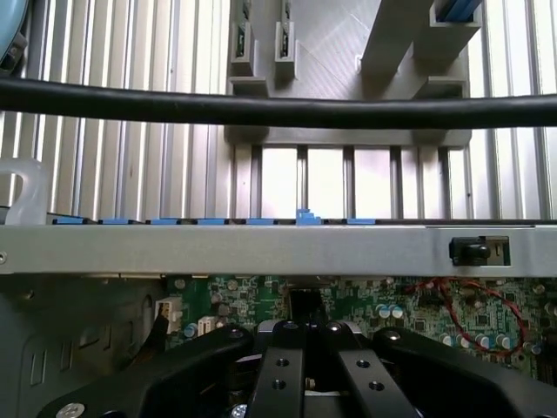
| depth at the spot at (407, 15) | 215 millimetres |
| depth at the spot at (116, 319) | 210 millimetres |
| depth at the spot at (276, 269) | 113 millimetres |
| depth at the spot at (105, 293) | 197 millimetres |
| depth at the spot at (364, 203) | 286 millimetres |
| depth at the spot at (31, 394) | 144 millimetres |
